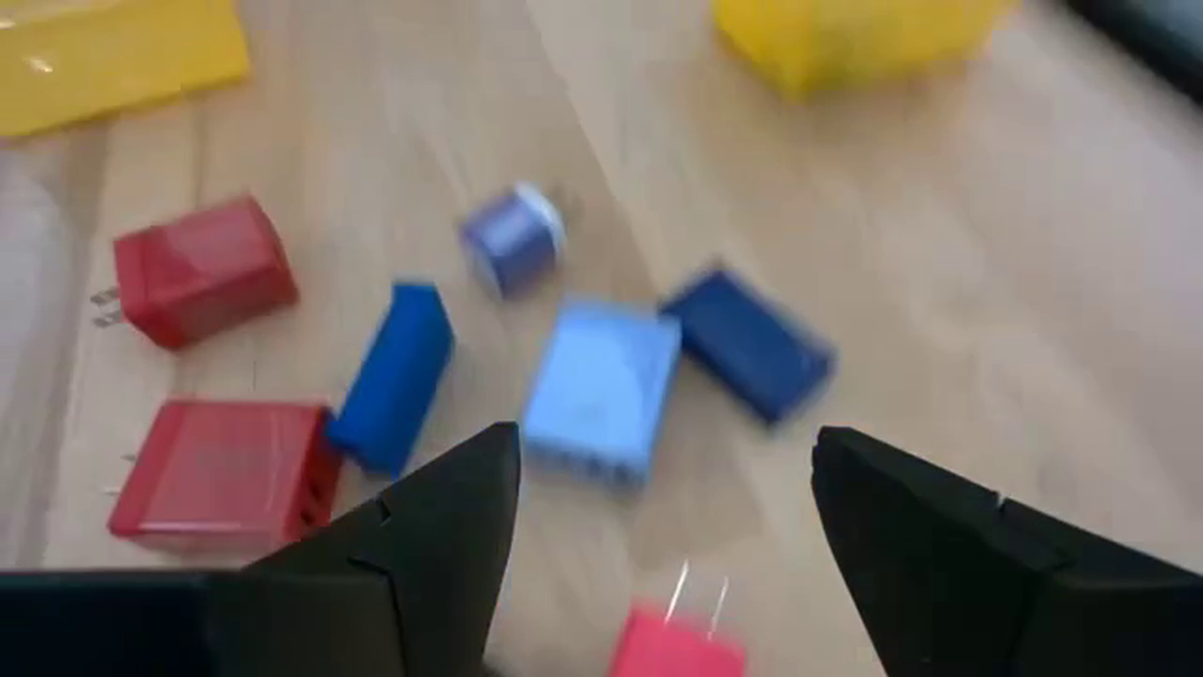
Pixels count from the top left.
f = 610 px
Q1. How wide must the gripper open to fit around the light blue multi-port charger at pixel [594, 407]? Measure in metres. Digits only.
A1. 0.042

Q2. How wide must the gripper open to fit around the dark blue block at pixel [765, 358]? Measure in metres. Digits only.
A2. 0.033

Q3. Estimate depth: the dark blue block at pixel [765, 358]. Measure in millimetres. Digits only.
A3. 218

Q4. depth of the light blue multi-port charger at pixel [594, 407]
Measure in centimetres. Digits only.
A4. 19.9

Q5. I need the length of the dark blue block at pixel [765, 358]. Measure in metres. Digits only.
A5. 0.059

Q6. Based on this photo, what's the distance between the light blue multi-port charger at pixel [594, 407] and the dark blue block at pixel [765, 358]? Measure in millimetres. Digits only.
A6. 66

